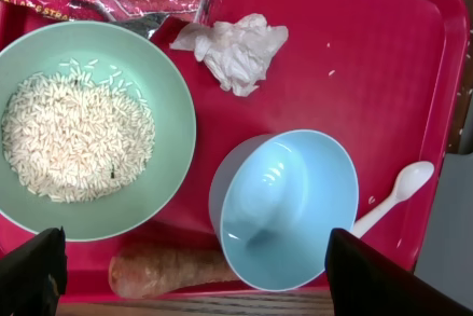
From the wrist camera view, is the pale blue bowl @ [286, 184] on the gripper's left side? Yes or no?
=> No.
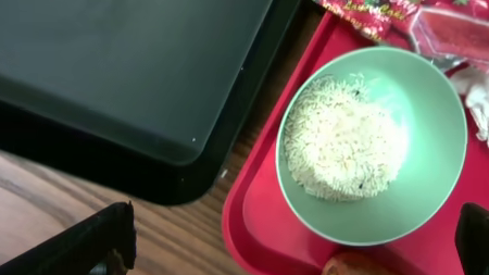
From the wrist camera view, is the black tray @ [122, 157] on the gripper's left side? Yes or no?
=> Yes.
